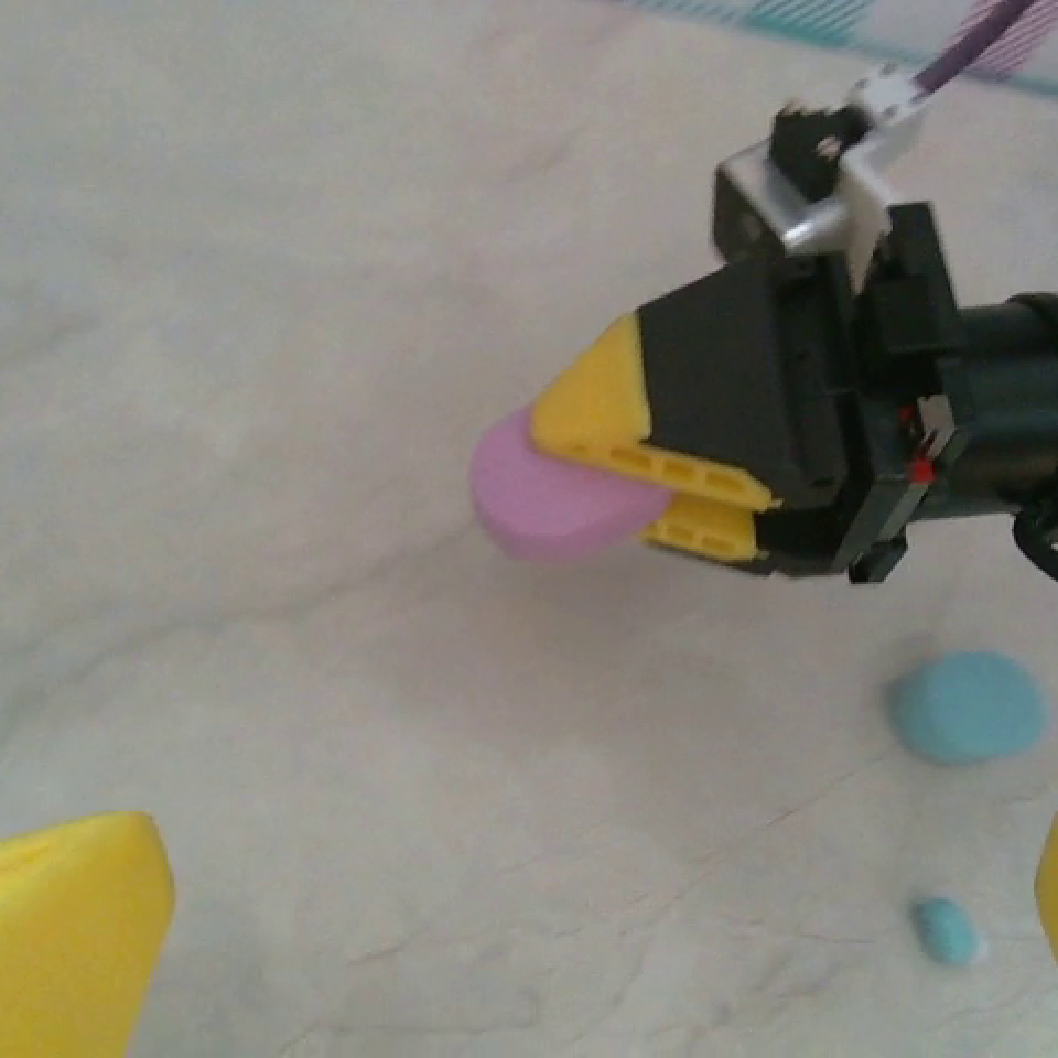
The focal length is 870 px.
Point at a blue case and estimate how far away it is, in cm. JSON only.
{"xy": [966, 706], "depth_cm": 32.8}
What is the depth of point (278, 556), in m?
0.279
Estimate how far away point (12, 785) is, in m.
0.225
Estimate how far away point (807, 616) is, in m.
0.349
